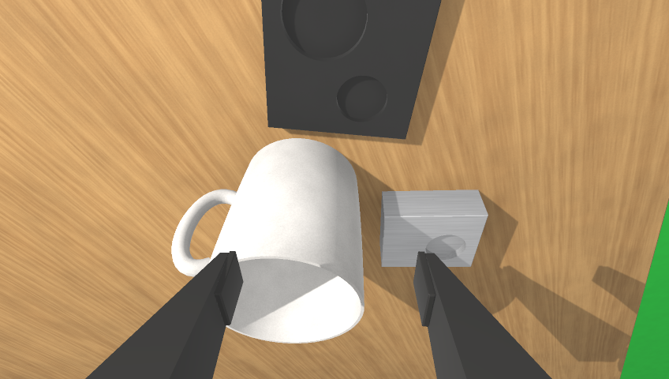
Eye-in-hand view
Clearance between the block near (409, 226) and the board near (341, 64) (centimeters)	5
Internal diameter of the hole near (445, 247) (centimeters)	3
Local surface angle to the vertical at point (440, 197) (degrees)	0
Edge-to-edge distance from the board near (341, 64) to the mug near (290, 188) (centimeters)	1
